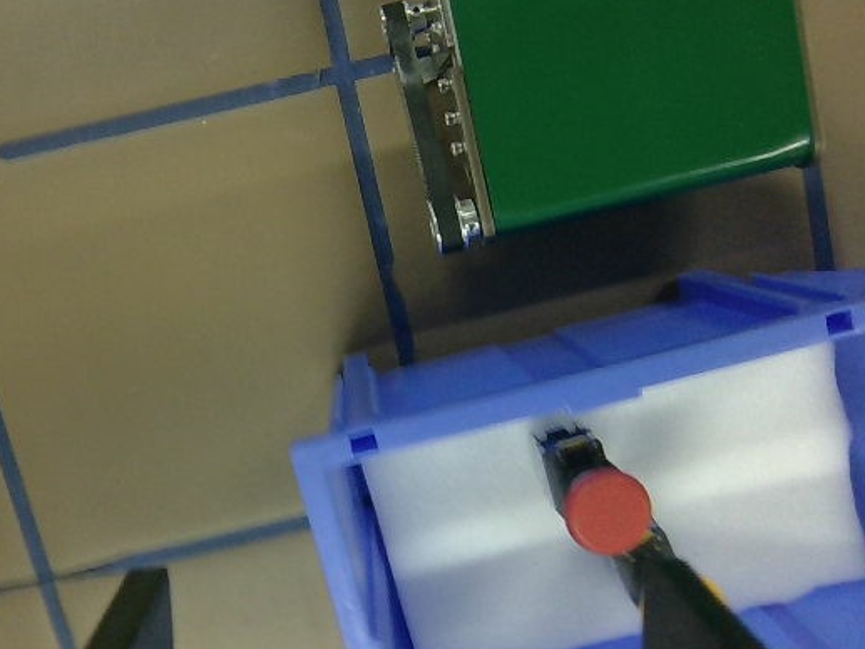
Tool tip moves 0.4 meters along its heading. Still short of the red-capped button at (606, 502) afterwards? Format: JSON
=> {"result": false}
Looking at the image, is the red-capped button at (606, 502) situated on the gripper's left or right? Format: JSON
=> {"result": "right"}
